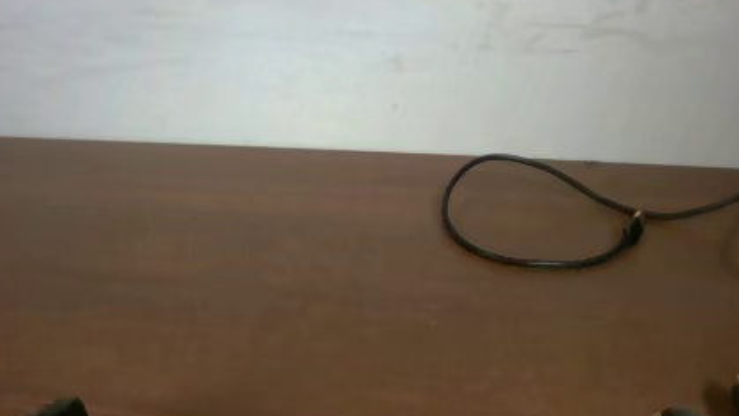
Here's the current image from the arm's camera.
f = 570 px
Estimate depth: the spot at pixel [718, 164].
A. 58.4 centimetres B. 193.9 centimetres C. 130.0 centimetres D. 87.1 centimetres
A

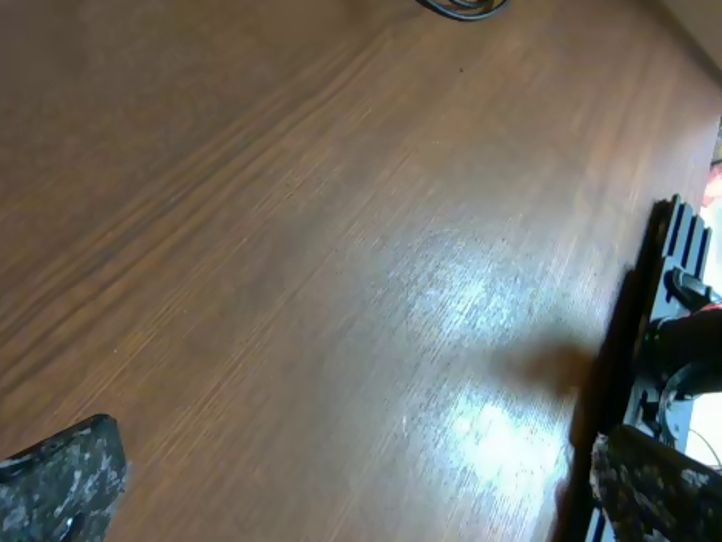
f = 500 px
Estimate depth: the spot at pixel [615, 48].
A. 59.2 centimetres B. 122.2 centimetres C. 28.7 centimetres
A

